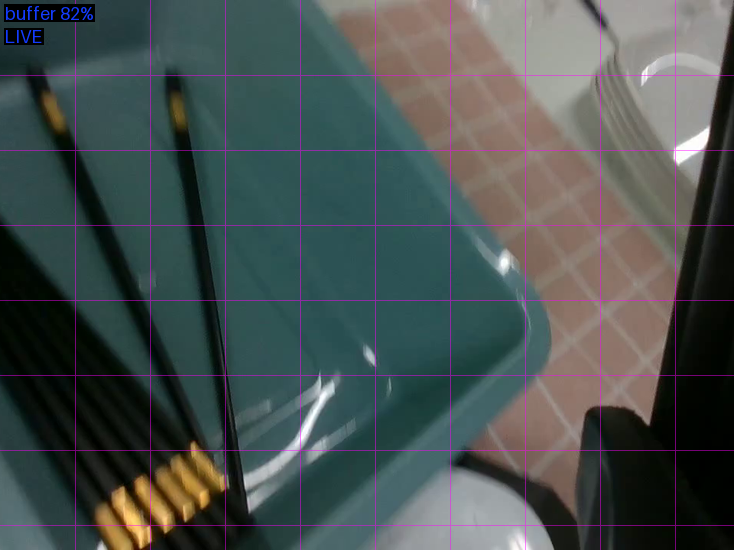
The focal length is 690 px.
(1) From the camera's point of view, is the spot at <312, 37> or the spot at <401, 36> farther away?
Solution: the spot at <401, 36>
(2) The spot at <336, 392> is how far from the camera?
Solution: 0.359 meters
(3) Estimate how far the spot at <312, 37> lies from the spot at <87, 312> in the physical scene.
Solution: 0.170 meters
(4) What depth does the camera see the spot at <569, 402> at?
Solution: 0.410 meters
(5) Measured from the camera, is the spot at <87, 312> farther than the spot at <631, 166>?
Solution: no
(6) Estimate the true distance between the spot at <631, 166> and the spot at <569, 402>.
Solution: 0.212 meters
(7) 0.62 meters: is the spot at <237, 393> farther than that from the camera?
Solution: no
